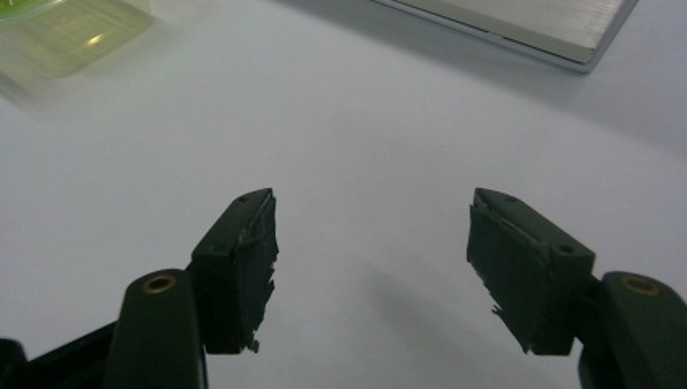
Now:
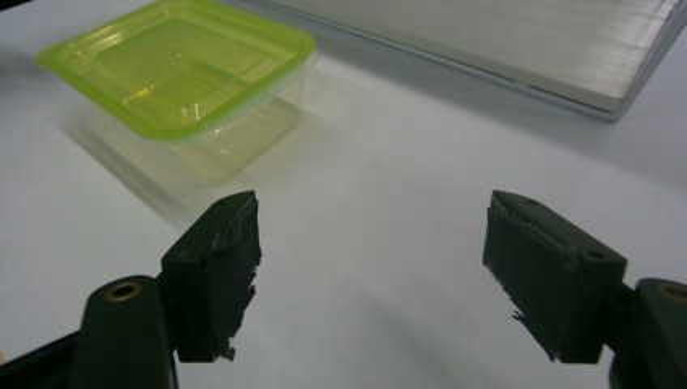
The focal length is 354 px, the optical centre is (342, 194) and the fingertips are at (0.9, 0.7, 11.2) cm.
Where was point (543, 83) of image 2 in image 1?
[517, 33]
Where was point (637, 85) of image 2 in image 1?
[610, 34]
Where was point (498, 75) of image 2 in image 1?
[468, 25]
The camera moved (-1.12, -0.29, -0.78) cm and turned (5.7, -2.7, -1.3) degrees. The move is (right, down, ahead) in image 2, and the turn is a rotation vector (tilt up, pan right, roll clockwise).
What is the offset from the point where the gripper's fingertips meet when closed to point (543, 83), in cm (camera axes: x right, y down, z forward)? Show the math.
Same point in image 1: (517, 33)
Lens distortion: small
Corrected for the turn = (517, 33) rotated by (-5.7, 2.7, 1.3) degrees = (534, 75)
Parallax in x = 534 − 543 = -9 px, too small to triangulate
Estimated depth ≈ 23.2 cm
Right of the camera = (x − centre x) × depth ÷ focal length = (543 − 342) × 23.2 ÷ 354 = 13.2 cm
Down from the camera = (y − centre y) × depth ÷ focal length = (83 − 194) × 23.2 ÷ 354 = -7.3 cm
From the fingertips = (right, down, depth) − fingertips = (13.2, -7.3, 23.2) − (0.9, 0.7, 11.2) = (12.3, -8.0, 12.0) cm
Would the fingertips close on that exact spot? no
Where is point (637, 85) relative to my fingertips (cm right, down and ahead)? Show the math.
Same point in image 1: (610, 34)
Lens distortion: small
Corrected for the turn = (610, 34) rotated by (-5.7, 2.7, 1.3) degrees = (629, 76)
Parallax in y = 76 − 85 = -9 px, too small to triangulate
Estimated depth ≈ 20.3 cm
Right of the camera ≈ 17.1 cm
Down from the camera ≈ -6.3 cm
From the fingertips = (right, down, depth) − fingertips = (17.1, -6.3, 20.3) − (0.9, 0.7, 11.2) = (16.2, -7.0, 9.1) cm
Would the fingertips close on that exact spot? no
